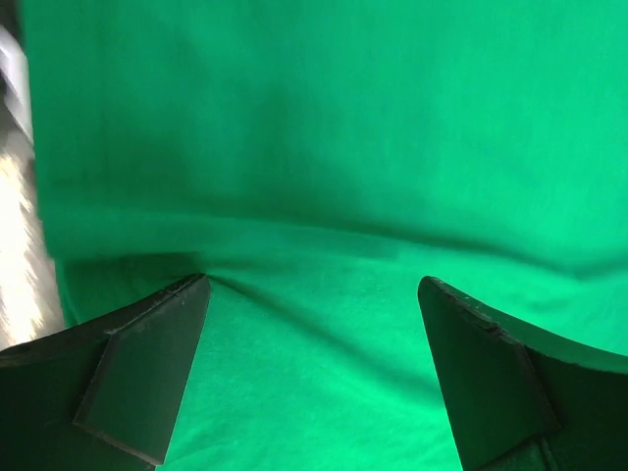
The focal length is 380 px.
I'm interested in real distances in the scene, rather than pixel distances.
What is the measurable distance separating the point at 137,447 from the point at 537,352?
0.317 feet

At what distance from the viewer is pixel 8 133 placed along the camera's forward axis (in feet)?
0.37

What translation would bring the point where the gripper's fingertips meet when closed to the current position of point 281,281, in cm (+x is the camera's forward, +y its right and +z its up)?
(1.7, -1.3, 0.1)

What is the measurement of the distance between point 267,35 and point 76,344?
11.5cm

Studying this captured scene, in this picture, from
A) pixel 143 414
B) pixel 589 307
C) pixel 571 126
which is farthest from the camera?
pixel 589 307

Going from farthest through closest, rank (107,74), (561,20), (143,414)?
(561,20)
(107,74)
(143,414)

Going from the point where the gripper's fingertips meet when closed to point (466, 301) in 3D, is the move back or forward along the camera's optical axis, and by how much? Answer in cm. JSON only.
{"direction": "back", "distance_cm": 3.4}

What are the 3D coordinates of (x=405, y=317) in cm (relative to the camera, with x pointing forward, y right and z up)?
(20.5, 4.8, -4.2)

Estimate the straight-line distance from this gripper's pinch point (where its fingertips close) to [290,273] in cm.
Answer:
2.0

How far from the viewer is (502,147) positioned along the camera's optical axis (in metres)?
0.20

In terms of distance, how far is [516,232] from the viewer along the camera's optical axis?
22.4 centimetres

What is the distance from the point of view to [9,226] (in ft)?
0.39

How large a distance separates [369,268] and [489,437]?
10.1cm

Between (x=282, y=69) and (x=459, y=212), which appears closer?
(x=282, y=69)

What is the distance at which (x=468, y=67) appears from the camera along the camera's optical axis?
177 mm

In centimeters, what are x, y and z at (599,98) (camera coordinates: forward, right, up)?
(22.3, 16.7, 8.3)

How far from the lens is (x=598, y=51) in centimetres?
21.2

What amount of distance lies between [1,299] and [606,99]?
0.31 metres

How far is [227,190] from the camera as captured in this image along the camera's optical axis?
145 mm

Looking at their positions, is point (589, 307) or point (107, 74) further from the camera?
point (589, 307)

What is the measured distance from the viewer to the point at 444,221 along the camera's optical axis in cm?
19.7

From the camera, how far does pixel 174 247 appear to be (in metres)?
0.14

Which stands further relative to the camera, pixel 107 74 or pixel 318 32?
pixel 318 32

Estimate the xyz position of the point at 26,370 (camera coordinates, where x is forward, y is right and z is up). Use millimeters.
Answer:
(58, -45, -20)

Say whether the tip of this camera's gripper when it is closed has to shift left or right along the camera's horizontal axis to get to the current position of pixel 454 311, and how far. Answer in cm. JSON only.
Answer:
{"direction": "right", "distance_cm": 4.4}

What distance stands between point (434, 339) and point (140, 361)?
0.09 meters

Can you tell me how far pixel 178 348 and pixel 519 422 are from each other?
0.318 ft
